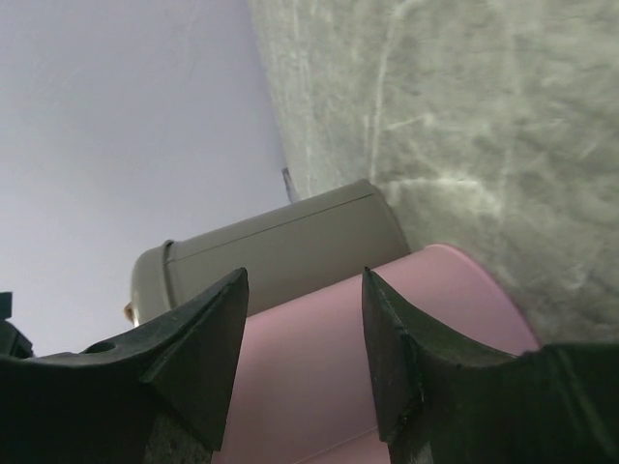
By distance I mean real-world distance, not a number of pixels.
The distance from the spot at 563,306 to the spot at 377,132 is 132 mm.
As for the spot at 379,237 and the spot at 305,131, the farther away is the spot at 305,131.
Of the spot at 563,306 and the spot at 406,337, the one nearer the lens is the spot at 406,337.
The distance from the camera to the spot at 201,72 is 543 mm.
